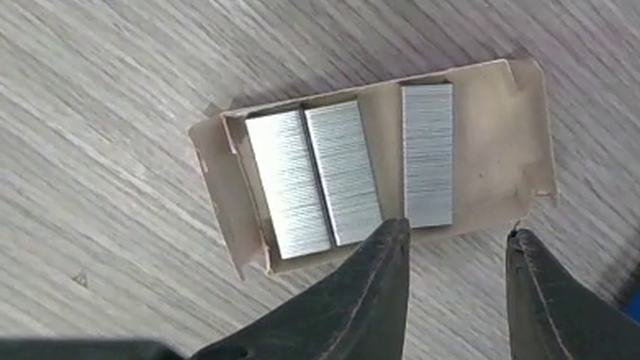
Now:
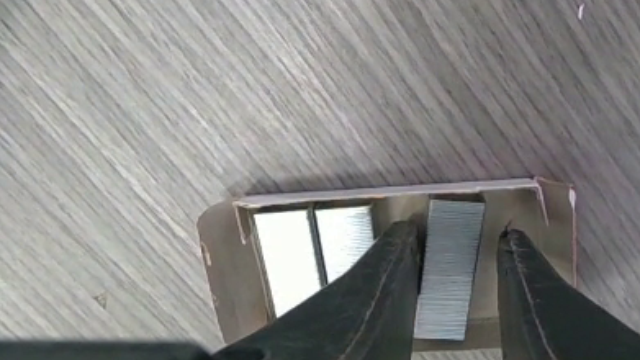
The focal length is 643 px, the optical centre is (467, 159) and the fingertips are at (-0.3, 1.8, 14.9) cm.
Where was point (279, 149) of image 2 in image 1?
[224, 81]
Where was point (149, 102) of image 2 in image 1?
[85, 61]
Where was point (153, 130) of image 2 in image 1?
[95, 89]
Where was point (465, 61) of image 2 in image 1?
out of view
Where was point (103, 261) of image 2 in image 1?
[74, 237]
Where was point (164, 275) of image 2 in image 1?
[140, 237]
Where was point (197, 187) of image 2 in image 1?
[152, 138]
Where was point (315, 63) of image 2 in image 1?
out of view
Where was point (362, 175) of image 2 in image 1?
[308, 87]
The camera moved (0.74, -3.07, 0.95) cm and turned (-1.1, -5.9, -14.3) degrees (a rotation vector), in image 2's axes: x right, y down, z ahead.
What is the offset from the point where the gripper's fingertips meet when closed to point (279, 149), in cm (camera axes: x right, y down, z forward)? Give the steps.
Match in image 1: (224, 81)
Lens distortion: small
With the camera's turn undone = (224, 81) rotated by (1.1, 5.9, 14.3) degrees = (323, 23)
Disparity in y = 23 - 149 = -126 px
Pixels from centre = 23 - 159 = -136 px
Depth = (focal length · move down - pixels from centre · move ahead) / disparity = (643 · (-3.07) - (-136) · 0.95) / (-126) = (-1974.01 - (-129.2)) / (-126) = -1844.81 / (-126) = 14.6 cm
Right of the camera = (x - centre x) · depth / focal length = (279 - 467) · 14.6 / 643 = -4.3 cm
Down from the camera = (y - centre y) · depth / focal length = (149 - 159) · 14.6 / 643 = -0.2 cm
From the fingertips = (right, down, depth) - fingertips = (-4.3, -0.2, 14.6) - (-0.3, 1.8, 14.9) = (-4.0, -2.0, -0.3) cm
Between the fingers? maybe
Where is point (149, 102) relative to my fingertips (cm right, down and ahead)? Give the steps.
Match in image 1: (85, 61)
Lens distortion: small
With the camera's turn undone = (85, 61) rotated by (1.1, 5.9, 14.3) degrees = (203, -25)
Disparity in y = -25 - 102 = -127 px
Pixels from centre = -25 - 159 = -184 px
Depth = (focal length · move down - pixels from centre · move ahead) / disparity = (643 · (-3.07) - (-184) · 0.95) / (-127) = (-1974.01 - (-174.8)) / (-127) = -1799.21 / (-127) = 14.2 cm
Right of the camera = (x - centre x) · depth / focal length = (149 - 467) · 14.2 / 643 = -7.0 cm
Down from the camera = (y - centre y) · depth / focal length = (102 - 159) · 14.2 / 643 = -1.3 cm
From the fingertips = (right, down, depth) - fingertips = (-7.0, -1.3, 14.2) - (-0.3, 1.8, 14.9) = (-6.7, -3.1, -0.7) cm
Between the fingers? no
